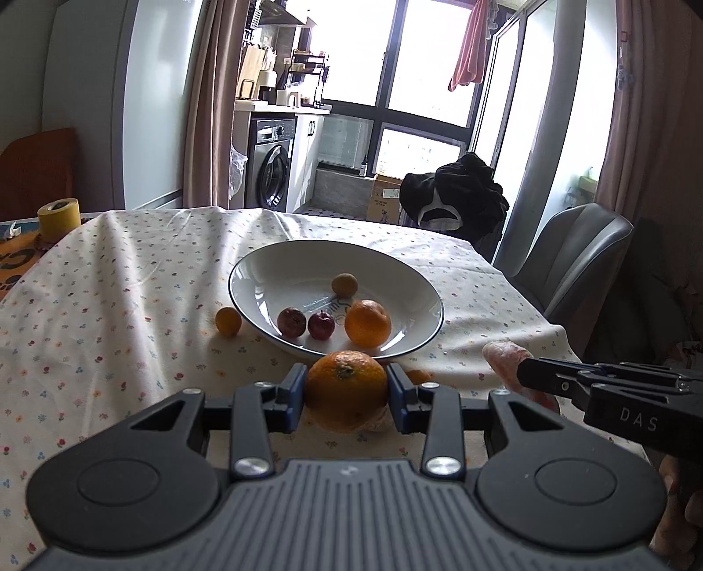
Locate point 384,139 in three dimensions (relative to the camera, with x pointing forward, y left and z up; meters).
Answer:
(2.709, -0.332, 1.385)

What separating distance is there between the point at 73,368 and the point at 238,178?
1475mm

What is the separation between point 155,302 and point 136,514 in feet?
1.002

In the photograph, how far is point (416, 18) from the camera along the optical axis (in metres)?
2.021

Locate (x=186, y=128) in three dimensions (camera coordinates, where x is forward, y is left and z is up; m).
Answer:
(1.017, 0.612, 0.625)

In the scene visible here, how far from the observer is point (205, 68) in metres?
0.928

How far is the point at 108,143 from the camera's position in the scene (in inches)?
28.47

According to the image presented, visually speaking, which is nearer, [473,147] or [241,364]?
[241,364]

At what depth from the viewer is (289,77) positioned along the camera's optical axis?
242.2cm

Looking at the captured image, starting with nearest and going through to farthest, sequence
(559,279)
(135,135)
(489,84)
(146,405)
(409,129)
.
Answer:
(146,405), (135,135), (559,279), (489,84), (409,129)

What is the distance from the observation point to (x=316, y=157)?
2716 mm

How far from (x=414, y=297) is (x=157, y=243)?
353 millimetres

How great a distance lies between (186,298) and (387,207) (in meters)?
2.362

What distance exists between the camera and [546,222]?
1182mm

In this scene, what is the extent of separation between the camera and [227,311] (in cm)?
27.8

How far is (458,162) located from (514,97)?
2.705ft

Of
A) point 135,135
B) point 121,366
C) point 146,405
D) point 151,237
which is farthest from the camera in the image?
point 135,135

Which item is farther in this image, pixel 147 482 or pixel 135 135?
pixel 135 135

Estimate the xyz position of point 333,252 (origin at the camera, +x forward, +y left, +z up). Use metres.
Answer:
(0.396, 0.017, 0.050)

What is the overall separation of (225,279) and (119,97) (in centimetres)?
83.0

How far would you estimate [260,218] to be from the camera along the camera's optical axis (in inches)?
21.17

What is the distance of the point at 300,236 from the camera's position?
49.5 cm
